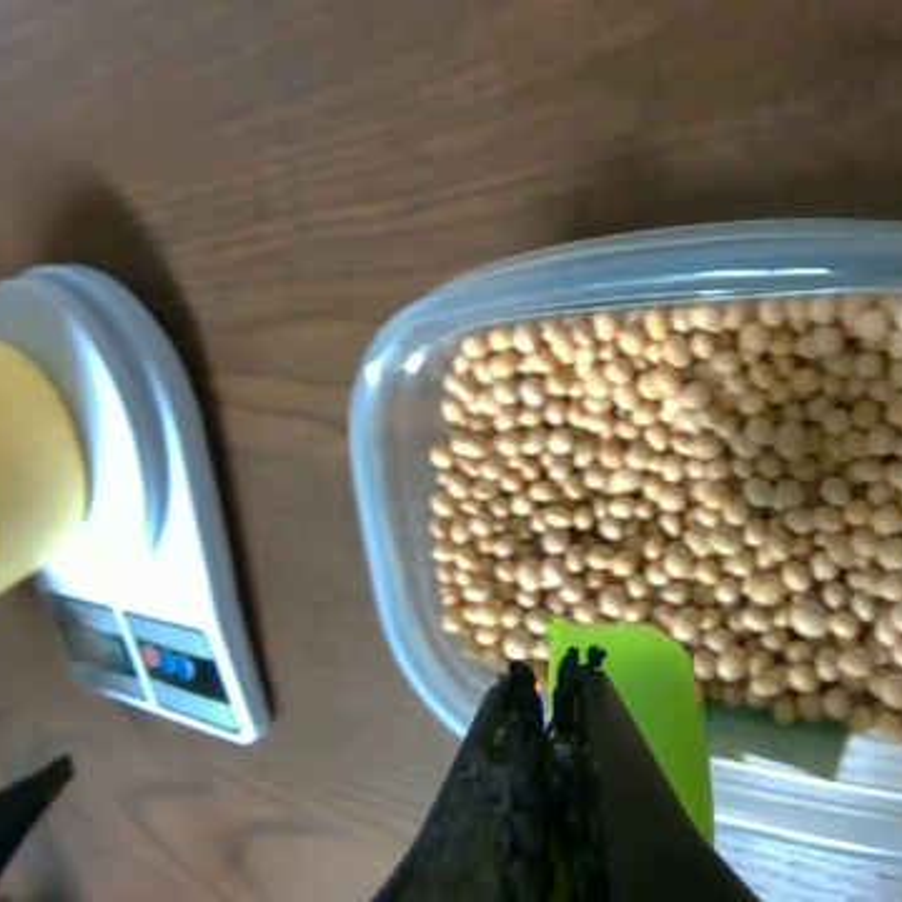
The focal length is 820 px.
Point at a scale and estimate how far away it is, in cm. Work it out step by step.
Position in the image: (136, 577)
Opposite edges: (57, 267), (178, 722)
Apparent size = √((178 − 57)² + (722 − 267)²) = 471 px
True size ≈ 21.9 cm
Distance from the camera = focal length × true size ÷ apparent size = 820 × 21.9 ÷ 471 = 38.1 cm
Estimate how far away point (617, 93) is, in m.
0.220
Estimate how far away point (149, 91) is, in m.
0.322
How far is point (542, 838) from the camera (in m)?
0.065
